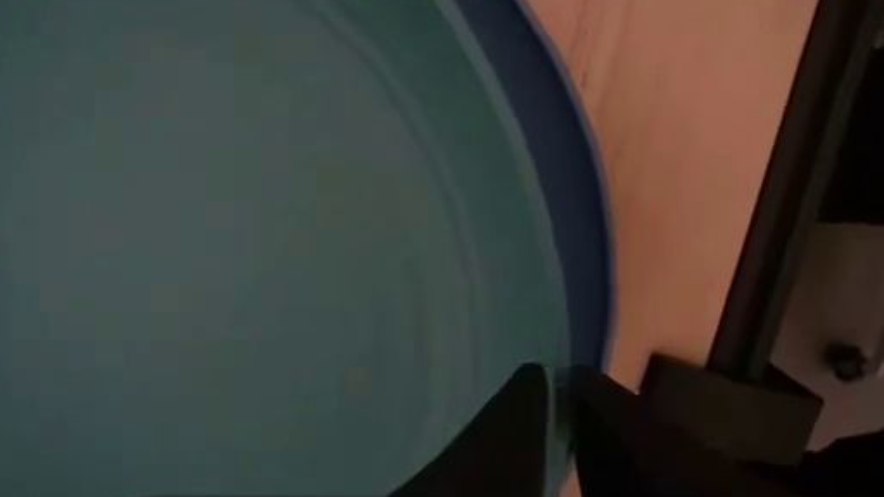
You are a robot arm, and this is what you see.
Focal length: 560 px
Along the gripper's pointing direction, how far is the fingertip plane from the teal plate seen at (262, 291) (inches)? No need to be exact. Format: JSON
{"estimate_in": 3}
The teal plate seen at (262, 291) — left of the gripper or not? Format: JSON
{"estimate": true}
